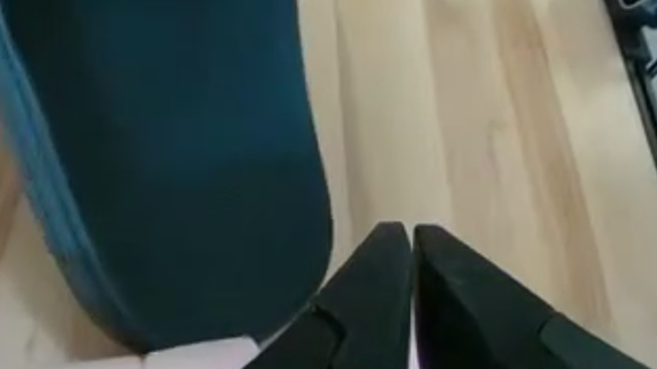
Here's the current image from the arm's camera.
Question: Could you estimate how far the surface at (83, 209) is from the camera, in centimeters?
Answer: Approximately 14.9 cm

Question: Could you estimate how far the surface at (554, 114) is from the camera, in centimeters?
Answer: Approximately 31.3 cm

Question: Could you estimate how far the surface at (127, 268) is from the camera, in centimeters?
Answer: Approximately 15.8 cm

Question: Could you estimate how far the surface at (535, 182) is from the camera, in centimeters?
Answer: Approximately 28.8 cm

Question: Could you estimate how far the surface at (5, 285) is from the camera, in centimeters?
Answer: Approximately 17.4 cm

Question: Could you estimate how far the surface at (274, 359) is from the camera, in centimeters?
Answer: Approximately 6.5 cm

